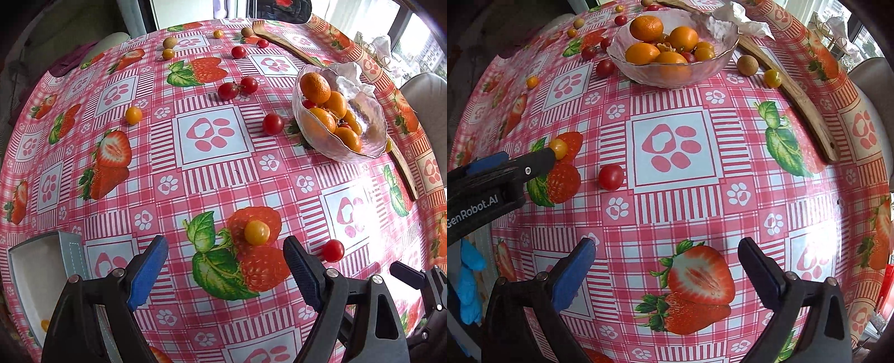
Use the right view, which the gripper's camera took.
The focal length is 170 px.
Measured point to point, the red tomato at pixel x=611, y=177 and the point at x=770, y=102 are 17.0 centimeters apart.
The range from the camera to the red tomato at pixel x=611, y=177 is 12.5 centimeters.
The point at x=693, y=276 lies at roughly 12.1 centimeters from the camera.
The point at x=719, y=274 appears at a camera distance of 11.9 centimeters.
By my estimate, the point at x=699, y=139 is 13.8 centimeters from the camera.
From the viewpoint of this photo, the point at x=570, y=183 is 14.6 centimeters away.
The point at x=612, y=157 is at a depth of 14.4 centimeters.
The point at x=762, y=98 lies at roughly 13.9 centimeters from the camera.
